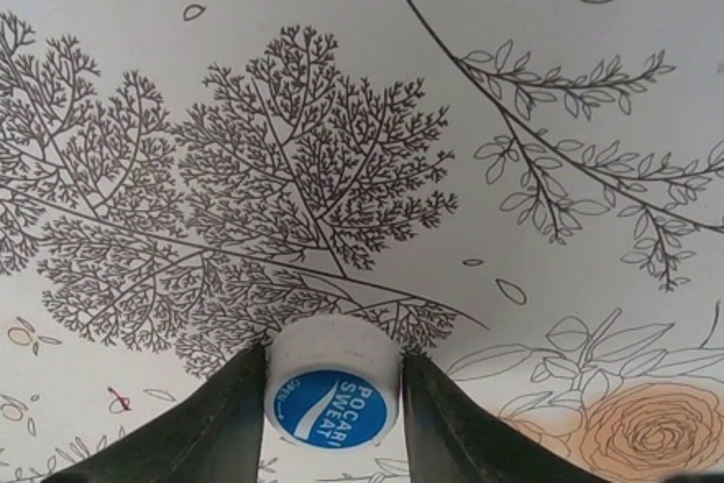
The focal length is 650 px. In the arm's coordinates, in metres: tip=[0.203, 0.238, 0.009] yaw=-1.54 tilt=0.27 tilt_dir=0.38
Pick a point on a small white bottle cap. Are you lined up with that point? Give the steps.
Small white bottle cap: pixel (330, 395)
Going straight down, the gripper lands at: (332, 364)
Gap right in the picture ~ 0.001 m
Gap up in the picture ~ 0.003 m
Picture right, in the arm's axes = (cos(yaw), sin(yaw)) = (cos(-1.54), sin(-1.54)) = (0.031, -1.000)
Picture up, in the arm's axes = (-sin(yaw), cos(yaw)) = (1.000, 0.031)
Move = gap right * picture right + gap up * picture up = 0.001 * (0.031, -1.000) + 0.003 * (1.000, 0.031) = (0.003, -0.001) m
Goal = tip + move = (0.203, 0.238) + (0.003, -0.001) = (0.206, 0.237) m
Distance to move = sqrt(0.003**2 + (-0.001)**2) = 0.003 m
Lined up (within 0.02 m)? 0.003 < 0.02, so yes
